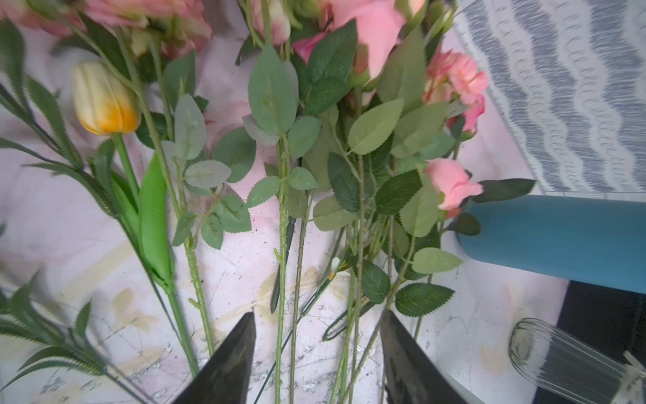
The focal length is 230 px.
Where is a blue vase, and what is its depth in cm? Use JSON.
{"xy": [575, 239], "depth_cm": 23.2}
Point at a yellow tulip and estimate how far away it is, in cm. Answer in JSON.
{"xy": [108, 112], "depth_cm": 14.6}
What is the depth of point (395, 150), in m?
0.204
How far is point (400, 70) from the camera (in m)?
0.186
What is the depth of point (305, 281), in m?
0.242
